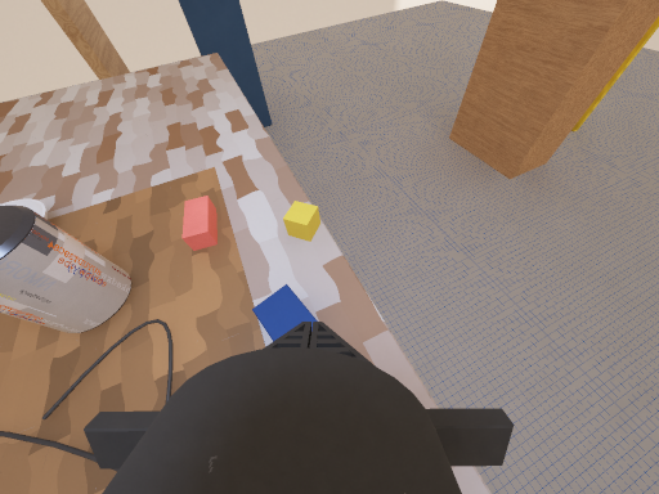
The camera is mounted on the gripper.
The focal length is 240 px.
**In this photo, does the cube seen at (303,220) lie less than 0.1 m from the point the shot was taken from? Write 1 for yes and 0 for no.**
0

**Say the depth of the block seen at (200,223). Measure in meters. Digits only.**
0.285

**What's the depth to the spot at (622,130) (meters)? Digits only.**
1.772

**What distance is the can seen at (54,275) from the camera at (meters)? Digits only.**
0.195

**distance camera the spot at (171,161)
Measure in meters. Digits only.**
0.409

